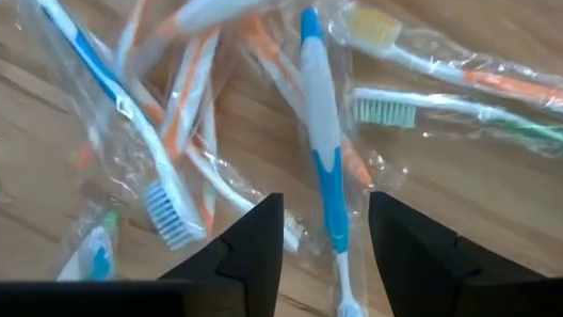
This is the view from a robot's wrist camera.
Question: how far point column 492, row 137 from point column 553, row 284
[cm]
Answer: Estimated: 14.7 centimeters.

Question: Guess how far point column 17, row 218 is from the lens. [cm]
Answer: Roughly 22.4 centimeters.

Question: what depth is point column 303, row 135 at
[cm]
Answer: About 17.9 centimeters.

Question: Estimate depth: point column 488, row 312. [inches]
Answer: Roughly 2.0 inches.

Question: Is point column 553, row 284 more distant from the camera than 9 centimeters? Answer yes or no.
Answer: No

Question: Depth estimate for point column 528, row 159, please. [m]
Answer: Approximately 0.163 meters.

